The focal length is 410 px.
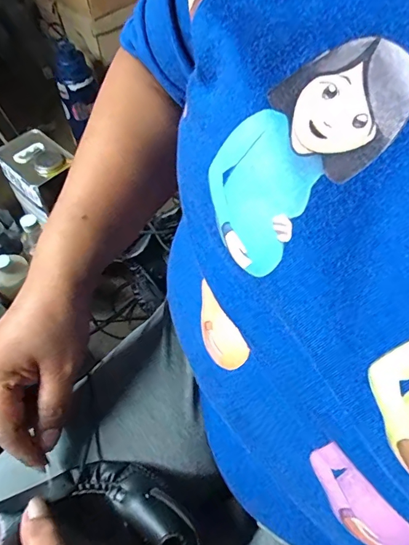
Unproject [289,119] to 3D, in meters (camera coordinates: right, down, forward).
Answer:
(0.029, -0.053, 0.148)

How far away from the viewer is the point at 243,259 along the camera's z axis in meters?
0.165

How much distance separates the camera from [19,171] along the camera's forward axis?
801 mm

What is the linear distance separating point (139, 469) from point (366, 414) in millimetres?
193

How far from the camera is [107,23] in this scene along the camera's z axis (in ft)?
3.249

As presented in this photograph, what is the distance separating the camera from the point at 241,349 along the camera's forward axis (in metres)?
0.202

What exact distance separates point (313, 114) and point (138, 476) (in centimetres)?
24.6

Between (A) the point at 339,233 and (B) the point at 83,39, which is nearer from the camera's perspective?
(A) the point at 339,233

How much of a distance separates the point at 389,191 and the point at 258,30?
0.254ft

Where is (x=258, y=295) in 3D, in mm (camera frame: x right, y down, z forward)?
(21, 9, 164)

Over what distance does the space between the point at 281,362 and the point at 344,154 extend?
3.24 inches

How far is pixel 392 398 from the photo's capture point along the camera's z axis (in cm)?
13.2

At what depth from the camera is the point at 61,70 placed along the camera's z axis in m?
0.934

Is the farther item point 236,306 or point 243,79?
point 236,306

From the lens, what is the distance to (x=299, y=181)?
14.6cm

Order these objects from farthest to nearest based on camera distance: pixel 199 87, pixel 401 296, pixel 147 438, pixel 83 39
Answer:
pixel 83 39 → pixel 147 438 → pixel 199 87 → pixel 401 296

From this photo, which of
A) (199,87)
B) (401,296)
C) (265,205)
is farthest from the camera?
(199,87)

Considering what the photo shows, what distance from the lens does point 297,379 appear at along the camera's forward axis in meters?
0.166

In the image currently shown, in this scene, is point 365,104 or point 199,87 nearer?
point 365,104

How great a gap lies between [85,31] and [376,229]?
1095mm

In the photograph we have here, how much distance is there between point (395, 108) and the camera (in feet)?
0.454

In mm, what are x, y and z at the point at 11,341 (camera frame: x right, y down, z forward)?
(-124, 44, 256)

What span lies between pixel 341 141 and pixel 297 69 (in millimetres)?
32
